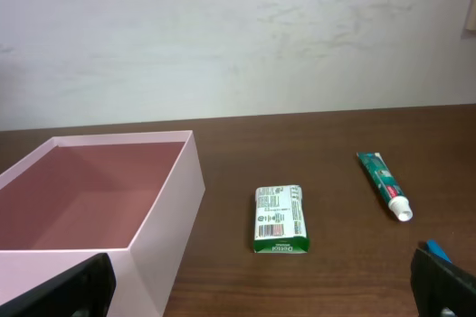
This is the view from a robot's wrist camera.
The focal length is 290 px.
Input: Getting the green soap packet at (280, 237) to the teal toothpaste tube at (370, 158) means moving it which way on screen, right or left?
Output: right
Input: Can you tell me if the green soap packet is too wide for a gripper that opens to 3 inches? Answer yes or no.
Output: no
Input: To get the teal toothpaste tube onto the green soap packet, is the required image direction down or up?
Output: down
